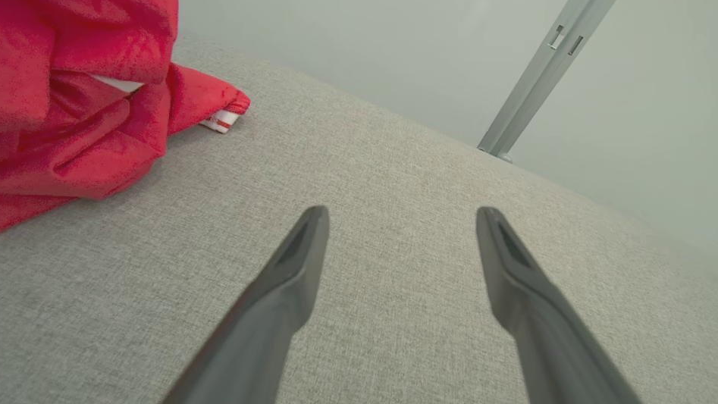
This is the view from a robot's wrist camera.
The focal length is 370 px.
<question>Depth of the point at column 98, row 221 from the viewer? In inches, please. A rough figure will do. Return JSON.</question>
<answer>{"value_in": 8}</answer>
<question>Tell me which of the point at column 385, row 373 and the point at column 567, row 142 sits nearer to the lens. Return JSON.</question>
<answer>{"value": "point at column 385, row 373"}</answer>
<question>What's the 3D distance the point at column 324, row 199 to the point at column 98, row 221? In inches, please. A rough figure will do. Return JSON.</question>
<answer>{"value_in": 5}</answer>
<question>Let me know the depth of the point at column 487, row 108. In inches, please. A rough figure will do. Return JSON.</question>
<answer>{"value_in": 26}</answer>
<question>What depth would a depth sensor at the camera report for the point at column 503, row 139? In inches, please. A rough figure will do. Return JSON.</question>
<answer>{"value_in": 27}</answer>
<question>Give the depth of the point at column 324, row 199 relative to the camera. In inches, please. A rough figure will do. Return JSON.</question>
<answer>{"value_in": 10}</answer>
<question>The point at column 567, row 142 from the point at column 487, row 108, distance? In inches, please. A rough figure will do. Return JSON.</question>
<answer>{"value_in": 7}</answer>
